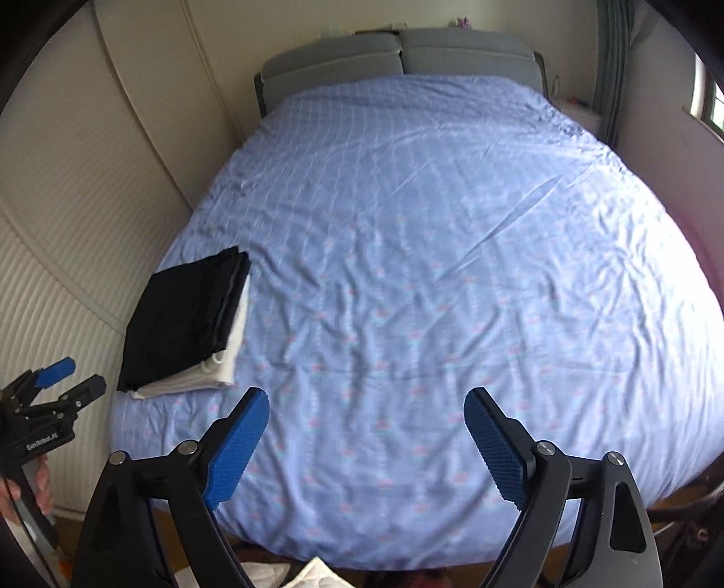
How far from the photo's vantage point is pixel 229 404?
44.1 cm

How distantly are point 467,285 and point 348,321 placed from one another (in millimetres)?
227

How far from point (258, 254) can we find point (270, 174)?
444 millimetres

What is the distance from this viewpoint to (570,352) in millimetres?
369

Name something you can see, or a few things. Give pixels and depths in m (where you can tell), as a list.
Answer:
- black pants [180, 316]: 0.493 m
- bed [430, 249]: 0.545 m
- grey headboard [398, 54]
- white garment [217, 367]: 0.436 m

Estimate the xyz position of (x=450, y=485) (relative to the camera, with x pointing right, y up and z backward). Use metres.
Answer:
(0.122, -0.256, -0.313)

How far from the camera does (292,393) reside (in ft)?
1.425

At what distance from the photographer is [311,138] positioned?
1030 mm

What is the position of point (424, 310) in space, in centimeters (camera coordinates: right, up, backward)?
(10.7, -1.1, -47.4)

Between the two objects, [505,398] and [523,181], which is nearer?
[505,398]

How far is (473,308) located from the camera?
1.491 ft

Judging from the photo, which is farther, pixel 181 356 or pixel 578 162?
pixel 578 162

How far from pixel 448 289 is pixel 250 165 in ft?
3.268

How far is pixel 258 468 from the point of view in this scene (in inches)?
14.57

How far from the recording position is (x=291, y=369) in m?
0.460

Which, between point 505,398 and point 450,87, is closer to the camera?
point 505,398

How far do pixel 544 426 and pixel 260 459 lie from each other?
45.2cm

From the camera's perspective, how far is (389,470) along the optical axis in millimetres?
342
